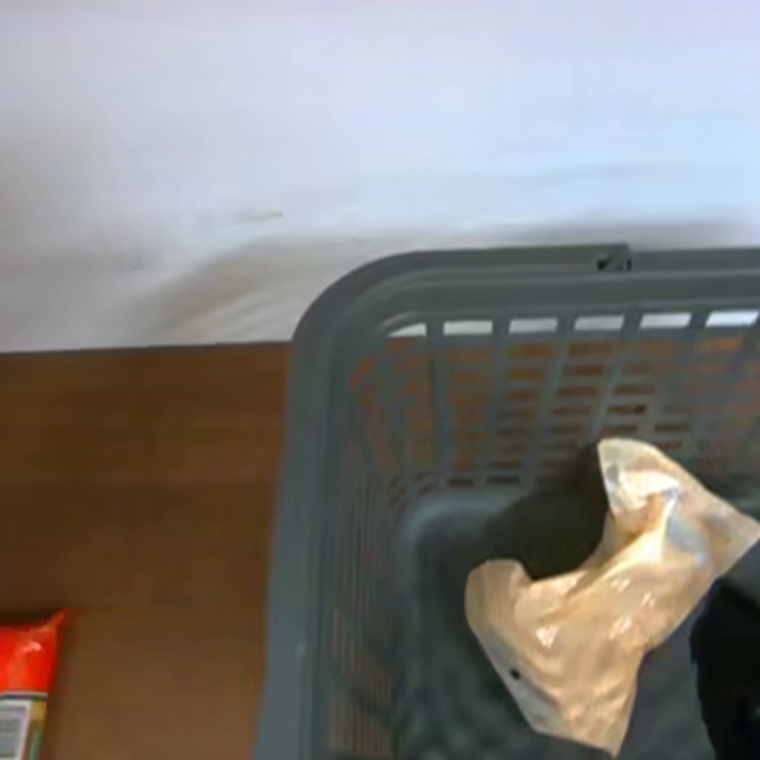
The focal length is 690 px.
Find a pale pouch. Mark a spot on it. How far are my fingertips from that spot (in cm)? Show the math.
Where the fingertips would meet: at (345, 624), depth ≈ 9.5 cm
Pale pouch: at (568, 630), depth ≈ 44.4 cm
Ahead = object depth − fingertip depth = 44.4 − 9.5 = 34.9 cm
Right of the fingertips ≈ 14.1 cm
Down from the fingertips ≈ 12.8 cm
Distance = √(ahead² + right² + down²) = √(34.9² + 14.1² + 12.8²) = 39.8 cm
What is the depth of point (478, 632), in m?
0.47
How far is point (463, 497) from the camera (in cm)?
55.1
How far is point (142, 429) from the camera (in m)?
0.65
